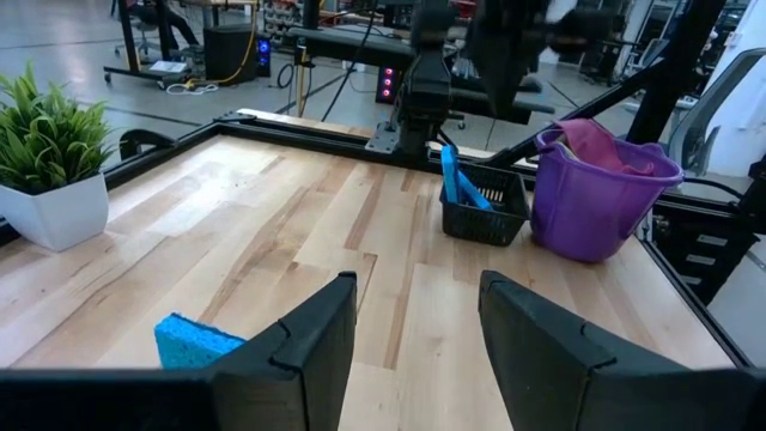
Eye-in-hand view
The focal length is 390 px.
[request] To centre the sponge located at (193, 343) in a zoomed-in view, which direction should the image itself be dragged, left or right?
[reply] right
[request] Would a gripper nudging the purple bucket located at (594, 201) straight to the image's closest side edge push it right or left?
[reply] right
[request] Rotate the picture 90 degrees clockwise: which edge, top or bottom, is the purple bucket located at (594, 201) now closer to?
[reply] bottom
